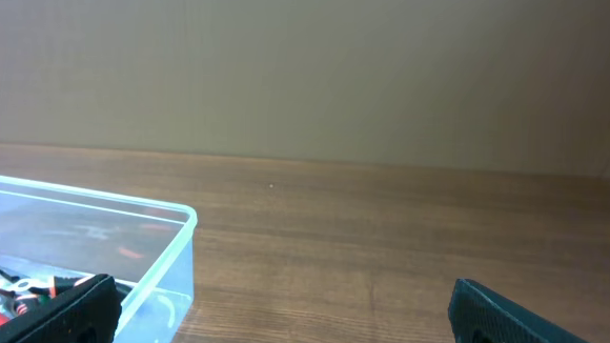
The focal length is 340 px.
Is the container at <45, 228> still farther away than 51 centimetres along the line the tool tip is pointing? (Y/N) N.
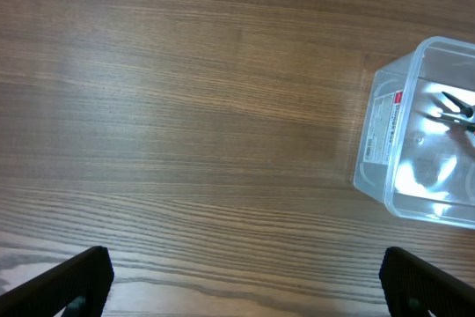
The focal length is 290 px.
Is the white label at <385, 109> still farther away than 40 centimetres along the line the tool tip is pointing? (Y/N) N.
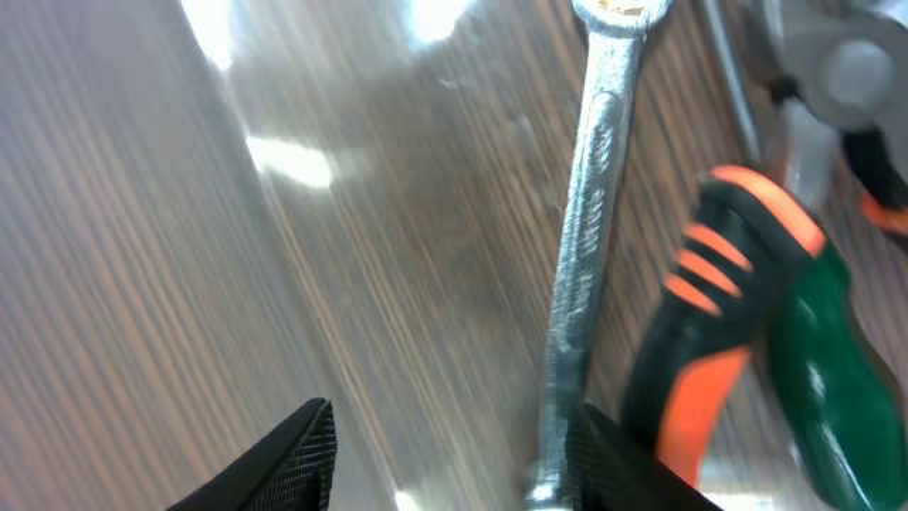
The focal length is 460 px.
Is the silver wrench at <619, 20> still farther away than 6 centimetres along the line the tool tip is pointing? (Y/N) N.
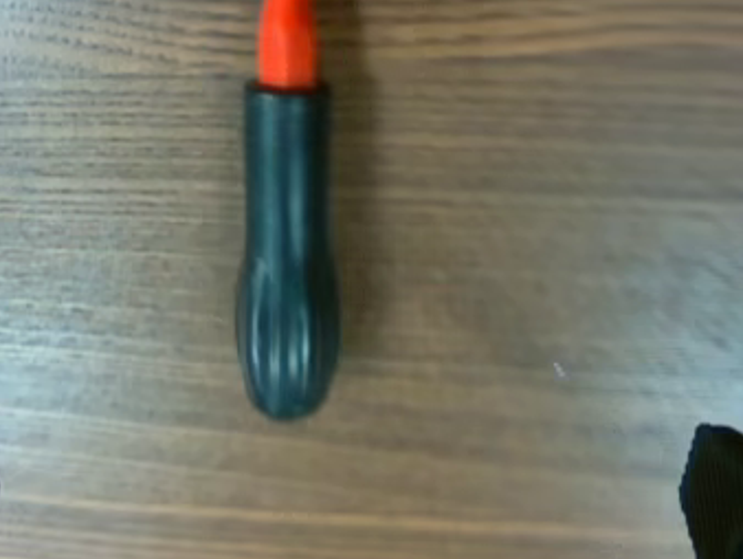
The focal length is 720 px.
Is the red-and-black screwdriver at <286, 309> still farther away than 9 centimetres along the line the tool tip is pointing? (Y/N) N.
